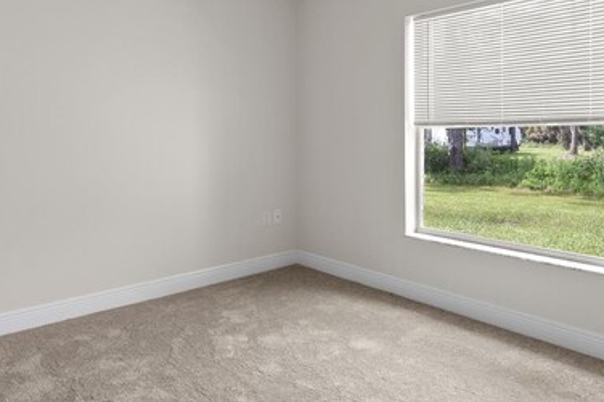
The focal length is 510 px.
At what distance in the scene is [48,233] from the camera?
3438 millimetres

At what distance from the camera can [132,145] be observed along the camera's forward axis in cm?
375

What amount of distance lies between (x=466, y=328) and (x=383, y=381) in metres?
0.91

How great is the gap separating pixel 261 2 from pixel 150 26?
1.09 m

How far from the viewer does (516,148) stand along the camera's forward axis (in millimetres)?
4845

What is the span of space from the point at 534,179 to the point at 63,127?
4.30m

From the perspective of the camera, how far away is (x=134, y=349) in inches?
120

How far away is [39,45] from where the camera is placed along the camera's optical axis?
3.25 m

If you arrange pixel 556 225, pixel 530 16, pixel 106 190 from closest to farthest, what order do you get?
pixel 530 16 → pixel 106 190 → pixel 556 225

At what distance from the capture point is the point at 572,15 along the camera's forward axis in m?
2.83

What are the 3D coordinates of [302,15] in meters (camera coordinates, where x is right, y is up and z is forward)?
(0.01, 1.71, 4.54)

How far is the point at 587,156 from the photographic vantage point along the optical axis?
4695 mm

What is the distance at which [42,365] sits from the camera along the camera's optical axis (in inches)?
113

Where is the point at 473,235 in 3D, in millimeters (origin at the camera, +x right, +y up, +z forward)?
(1183, -228, 3530)

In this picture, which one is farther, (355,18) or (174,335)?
(355,18)

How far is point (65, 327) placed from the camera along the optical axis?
342 cm

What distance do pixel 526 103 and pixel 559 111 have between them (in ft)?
0.72

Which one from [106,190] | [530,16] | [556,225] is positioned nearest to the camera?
[530,16]

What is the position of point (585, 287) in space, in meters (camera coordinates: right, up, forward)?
(1.59, -0.47, 2.88)

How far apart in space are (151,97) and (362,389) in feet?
8.33

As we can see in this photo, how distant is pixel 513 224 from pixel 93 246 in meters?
4.24

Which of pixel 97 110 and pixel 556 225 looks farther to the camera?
pixel 556 225
